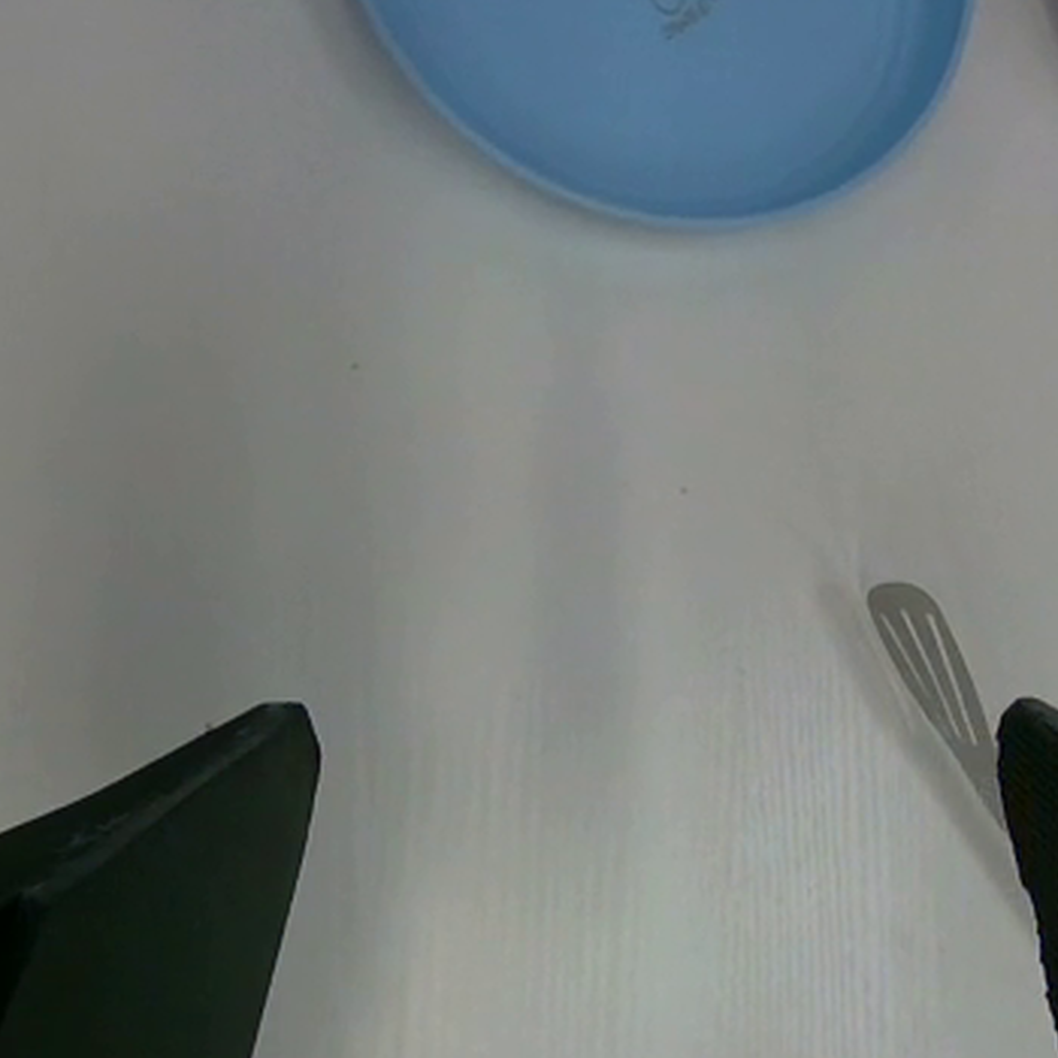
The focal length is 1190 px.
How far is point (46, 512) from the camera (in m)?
0.314
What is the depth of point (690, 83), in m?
0.366
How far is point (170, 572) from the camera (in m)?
0.320
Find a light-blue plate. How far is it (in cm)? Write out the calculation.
Pixel: (678, 34)
Edges: (385, 39), (962, 39)
Span in the image = 962 - 385 = 577 px
Actual span: about 18.1 cm
Depth = focal length * actual span / span in the image = 1190 * 18.1 / 577 = 37.3 cm
